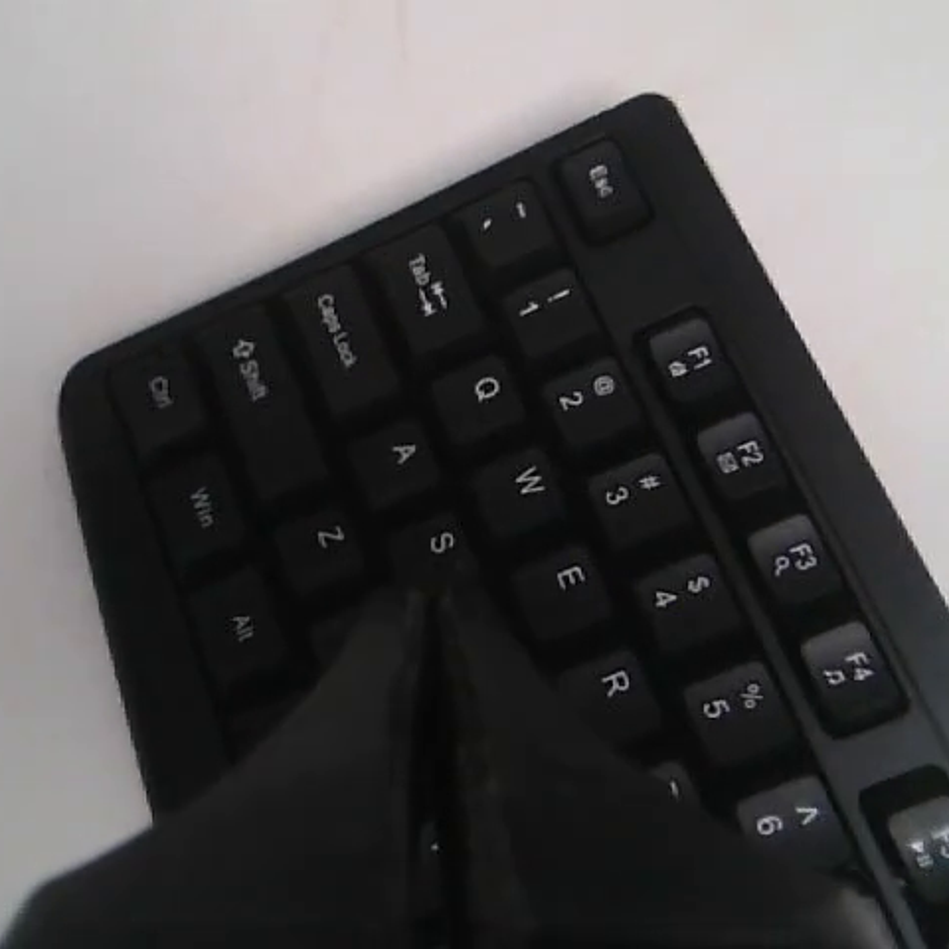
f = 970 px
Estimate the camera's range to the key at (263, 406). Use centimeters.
around 18.7 cm
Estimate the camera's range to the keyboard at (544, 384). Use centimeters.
around 17.9 cm
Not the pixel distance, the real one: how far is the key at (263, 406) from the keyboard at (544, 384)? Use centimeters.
around 5.4 cm
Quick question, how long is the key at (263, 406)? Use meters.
around 0.039 m
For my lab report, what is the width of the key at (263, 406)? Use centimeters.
around 1.5 cm
